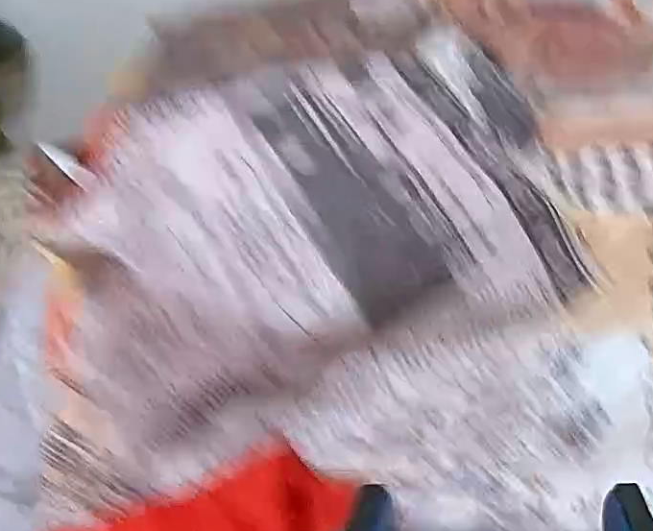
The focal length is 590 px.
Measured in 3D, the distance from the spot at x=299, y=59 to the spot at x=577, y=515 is 12.2 in.
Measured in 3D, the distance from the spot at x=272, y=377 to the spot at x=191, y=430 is 2.2 in.
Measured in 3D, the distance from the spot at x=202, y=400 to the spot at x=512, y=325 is 6.7 in.
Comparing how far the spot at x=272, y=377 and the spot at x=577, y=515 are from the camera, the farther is the spot at x=272, y=377.
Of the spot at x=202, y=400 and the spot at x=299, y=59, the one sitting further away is the spot at x=299, y=59.
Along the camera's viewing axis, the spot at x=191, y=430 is 11.9 in out.
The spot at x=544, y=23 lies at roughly 16.4 in from the camera.
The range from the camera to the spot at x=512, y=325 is 12.0 in.
